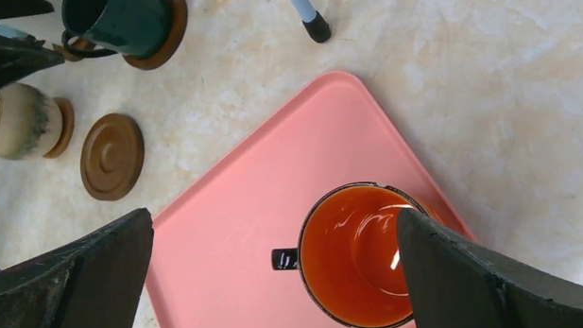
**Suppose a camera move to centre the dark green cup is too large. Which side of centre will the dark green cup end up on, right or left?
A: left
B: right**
B: right

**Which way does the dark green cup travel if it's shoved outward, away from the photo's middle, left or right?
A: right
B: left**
B: left

